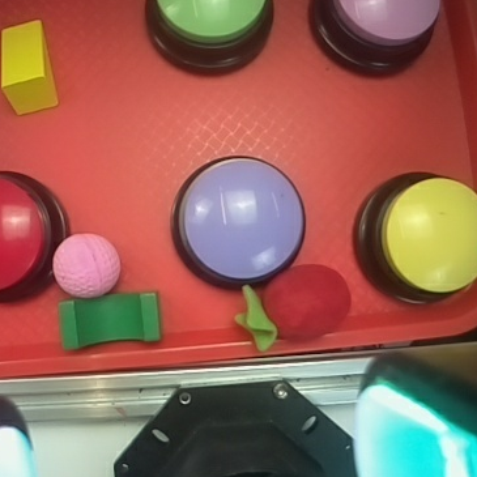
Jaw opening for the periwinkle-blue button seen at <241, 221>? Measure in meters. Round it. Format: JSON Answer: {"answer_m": 0.09}
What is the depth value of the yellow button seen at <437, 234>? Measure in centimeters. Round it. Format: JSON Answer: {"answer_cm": 29}
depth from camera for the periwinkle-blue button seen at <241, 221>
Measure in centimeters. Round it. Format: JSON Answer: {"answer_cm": 29}
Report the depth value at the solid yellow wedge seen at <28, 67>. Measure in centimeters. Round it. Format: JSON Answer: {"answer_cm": 30}
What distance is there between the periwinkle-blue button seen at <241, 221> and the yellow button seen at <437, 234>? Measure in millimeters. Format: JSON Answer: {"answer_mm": 132}
